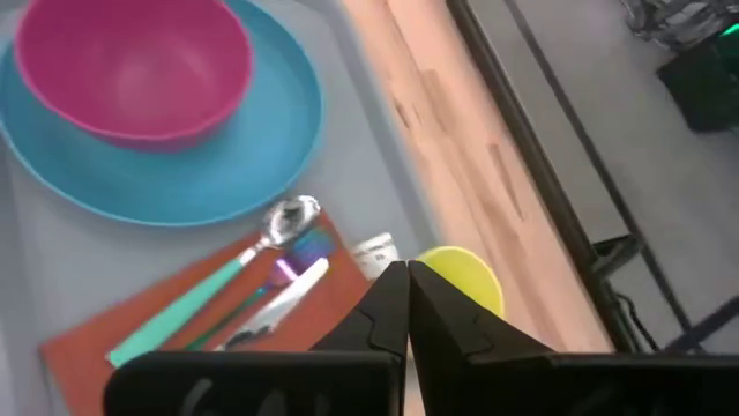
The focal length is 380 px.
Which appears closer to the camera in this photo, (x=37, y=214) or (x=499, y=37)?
(x=37, y=214)

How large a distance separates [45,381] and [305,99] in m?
0.302

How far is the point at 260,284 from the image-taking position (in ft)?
1.052

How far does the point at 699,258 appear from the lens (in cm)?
192.9

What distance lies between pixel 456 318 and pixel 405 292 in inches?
0.59

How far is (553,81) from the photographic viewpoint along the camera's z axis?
198.2cm

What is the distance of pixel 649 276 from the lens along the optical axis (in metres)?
1.761

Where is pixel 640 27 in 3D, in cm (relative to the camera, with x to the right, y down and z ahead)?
(175.4, -119.1, 242.3)

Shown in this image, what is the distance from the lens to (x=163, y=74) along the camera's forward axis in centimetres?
33.7

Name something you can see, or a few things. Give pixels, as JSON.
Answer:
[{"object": "cup", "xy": [462, 277]}]

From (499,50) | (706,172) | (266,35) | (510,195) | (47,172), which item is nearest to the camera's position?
(47,172)

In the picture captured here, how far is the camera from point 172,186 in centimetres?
32.2

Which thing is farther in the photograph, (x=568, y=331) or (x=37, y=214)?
(x=568, y=331)

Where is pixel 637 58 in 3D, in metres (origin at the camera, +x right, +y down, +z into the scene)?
(1.680, -0.955, 2.341)

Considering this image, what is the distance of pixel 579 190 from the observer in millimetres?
1780

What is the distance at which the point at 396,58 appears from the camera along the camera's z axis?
1.537ft

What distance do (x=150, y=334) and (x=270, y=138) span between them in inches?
7.77

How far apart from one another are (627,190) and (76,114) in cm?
223.9
